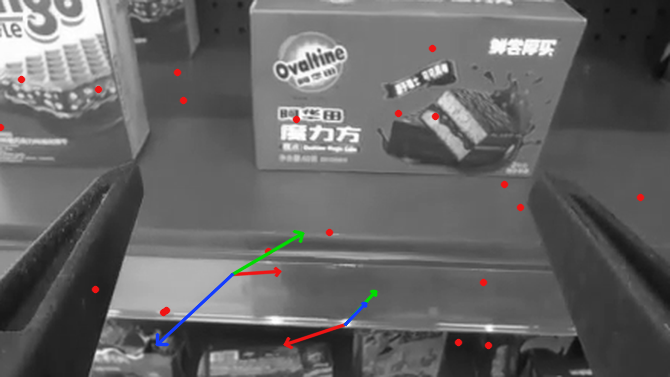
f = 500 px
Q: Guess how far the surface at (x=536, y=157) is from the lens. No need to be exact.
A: Close to 31 cm.
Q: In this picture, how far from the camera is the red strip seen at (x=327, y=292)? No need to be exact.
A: 26 cm, roughly.
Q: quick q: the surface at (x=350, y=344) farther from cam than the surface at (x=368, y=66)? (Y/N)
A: Y
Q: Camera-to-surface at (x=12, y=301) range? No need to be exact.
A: I'd estimate 8 cm.
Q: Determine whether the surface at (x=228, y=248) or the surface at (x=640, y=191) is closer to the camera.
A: The surface at (x=228, y=248), I think.
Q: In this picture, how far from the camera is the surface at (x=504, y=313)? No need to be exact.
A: 26 cm or so.
